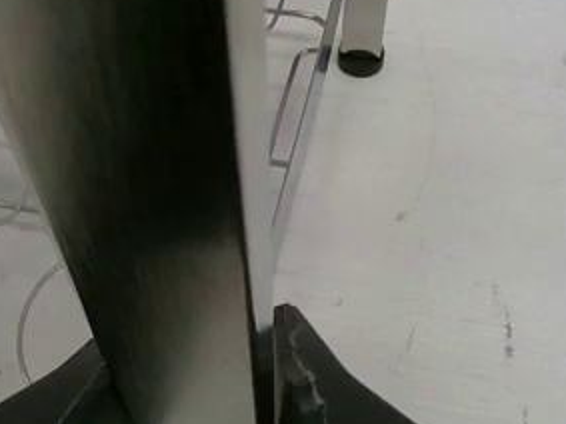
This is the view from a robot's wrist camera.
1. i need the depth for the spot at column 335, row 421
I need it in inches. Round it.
4in
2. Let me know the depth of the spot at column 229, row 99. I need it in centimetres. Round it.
6cm
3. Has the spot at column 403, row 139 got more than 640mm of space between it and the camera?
no
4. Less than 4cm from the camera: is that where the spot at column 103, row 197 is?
no
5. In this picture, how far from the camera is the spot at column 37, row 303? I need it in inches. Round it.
13in
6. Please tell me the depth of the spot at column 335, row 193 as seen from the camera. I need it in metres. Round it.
0.36m
